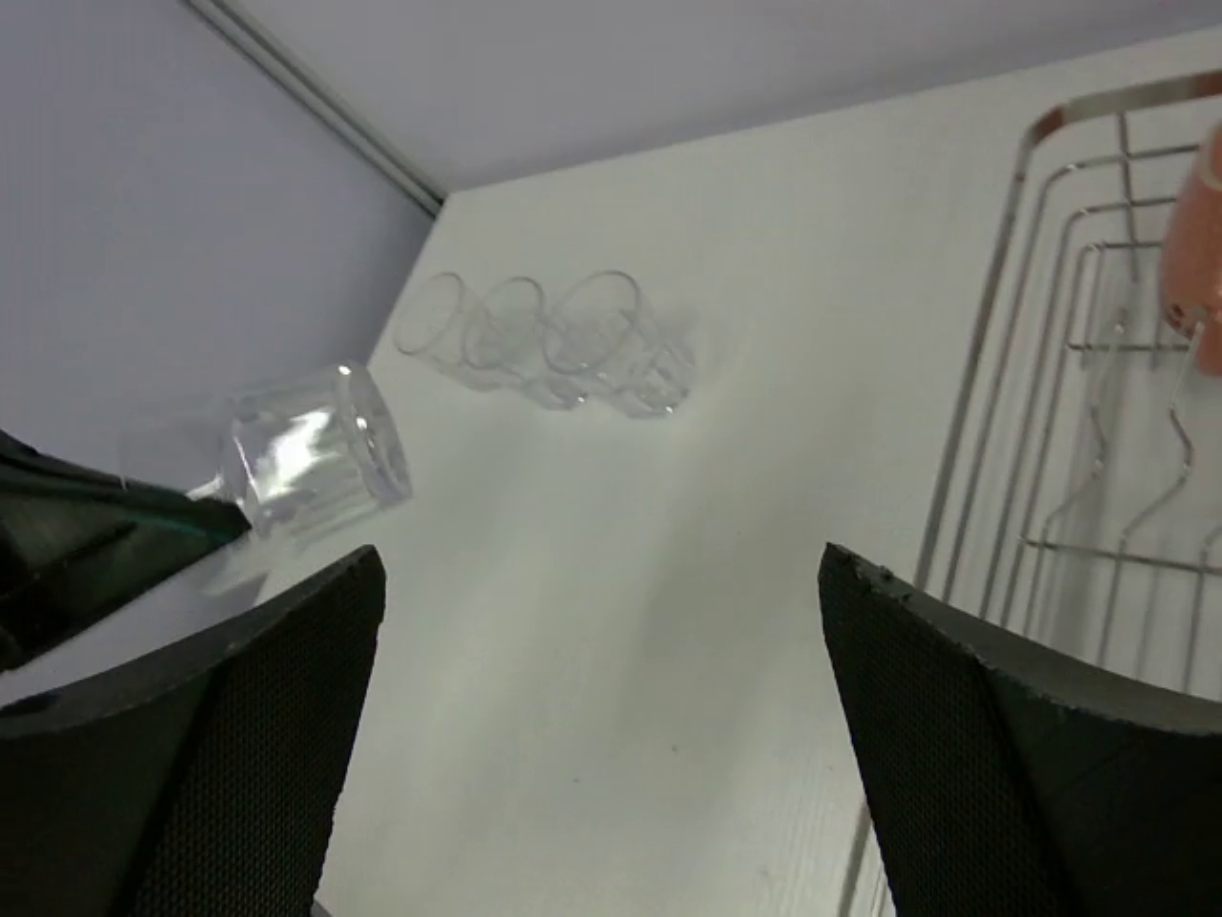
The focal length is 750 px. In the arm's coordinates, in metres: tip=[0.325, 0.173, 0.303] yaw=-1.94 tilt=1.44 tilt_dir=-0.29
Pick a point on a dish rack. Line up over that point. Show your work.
Dish rack: pixel (1075, 524)
Going straight down, the gripper lands at: (945, 765)
Gap right in the picture ≈ 0.088 m
Gap up in the picture ≈ 0.103 m
Picture right, in the arm's axes = (cos(yaw), sin(yaw)) = (cos(-1.94), sin(-1.94)) = (-0.361, -0.933)
Picture up, in the arm's axes = (-sin(yaw), cos(yaw)) = (0.933, -0.361)
Move = gap right * picture right + gap up * picture up = 0.088 * (-0.361, -0.933) + 0.103 * (0.933, -0.361) = (0.064, -0.119) m
New position = tip + move = (0.325, 0.173) + (0.064, -0.119) = (0.389, 0.054) m
Distance to move = sqrt(0.064^2 + (-0.119)^2) = 0.135 m
Lined up already (within 0.02 m)? 0.135 >= 0.02, so no
